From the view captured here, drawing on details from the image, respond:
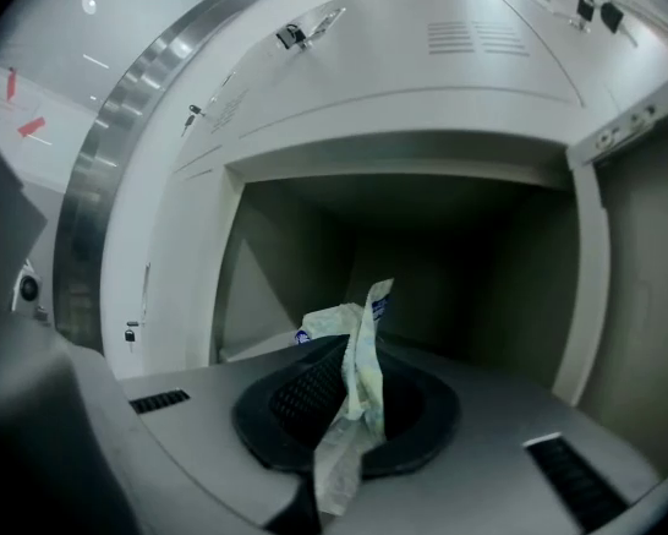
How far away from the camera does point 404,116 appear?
70 millimetres

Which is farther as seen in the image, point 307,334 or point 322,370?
point 307,334

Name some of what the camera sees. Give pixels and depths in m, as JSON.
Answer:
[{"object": "open locker", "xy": [404, 158], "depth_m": 0.083}, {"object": "packet", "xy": [359, 393], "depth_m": 0.104}]

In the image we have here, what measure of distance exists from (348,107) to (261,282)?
22.1cm

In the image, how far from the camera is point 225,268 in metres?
0.185

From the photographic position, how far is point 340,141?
91 millimetres

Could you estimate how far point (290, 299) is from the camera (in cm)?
31.6

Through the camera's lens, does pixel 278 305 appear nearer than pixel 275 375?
No

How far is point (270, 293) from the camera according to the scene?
0.268 m

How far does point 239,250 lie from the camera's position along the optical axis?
0.196 metres

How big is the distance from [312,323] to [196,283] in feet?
0.389

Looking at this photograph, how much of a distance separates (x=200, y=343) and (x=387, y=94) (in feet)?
0.860

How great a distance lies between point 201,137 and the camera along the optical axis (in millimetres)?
236

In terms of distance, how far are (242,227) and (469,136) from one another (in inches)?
8.24

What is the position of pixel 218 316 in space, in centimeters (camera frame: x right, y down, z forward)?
(-12.6, 5.5, 18.7)

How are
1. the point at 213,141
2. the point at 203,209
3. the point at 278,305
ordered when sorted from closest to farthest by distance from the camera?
the point at 203,209 → the point at 213,141 → the point at 278,305

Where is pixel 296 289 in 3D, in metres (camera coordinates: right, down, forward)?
(-0.065, 0.039, 0.323)

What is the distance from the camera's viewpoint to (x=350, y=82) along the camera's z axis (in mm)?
90
